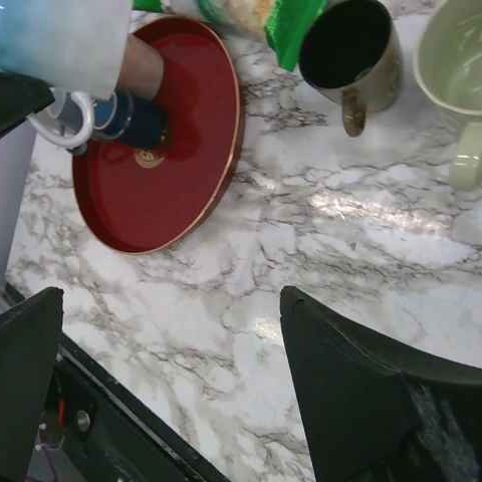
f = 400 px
Fingertips to the mug at (x=349, y=60), what's the distance? Measure in inches. 11.3 inches.
